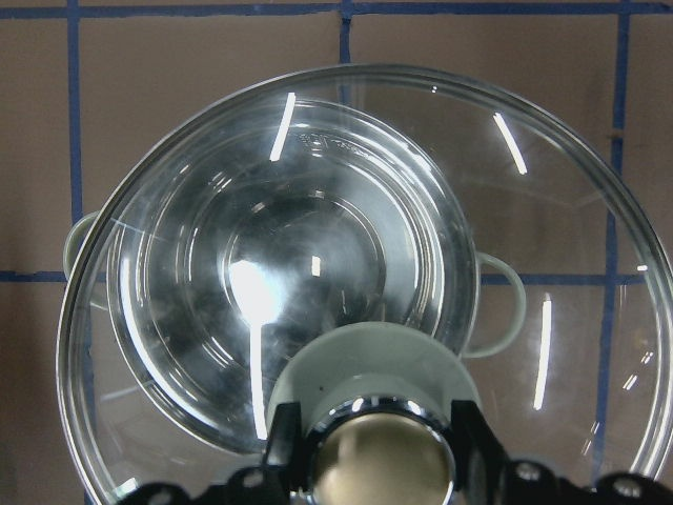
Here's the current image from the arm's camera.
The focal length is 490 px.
<question>How far into the scene is the point at (150, 102), counting from the camera (cm)?</question>
<answer>43.7</answer>
<question>The point at (246, 392): more than 50 centimetres from the lens or not?</question>
<answer>No.</answer>
<question>please estimate depth for the point at (227, 123)
Report lengths in cm.</question>
<answer>20.5</answer>
<question>If I'm looking through this camera, how far away is the point at (209, 153) (cm)?</question>
<answer>21.3</answer>
<question>Need depth of the point at (35, 134) from the camera. Report lengths in cm.</question>
<answer>44.2</answer>
<question>Does the point at (154, 210) lie farther from the camera than the point at (445, 367)?</question>
<answer>Yes.</answer>
<question>The point at (227, 123) from the point at (150, 102), distance (cm)?</question>
<answer>27.4</answer>
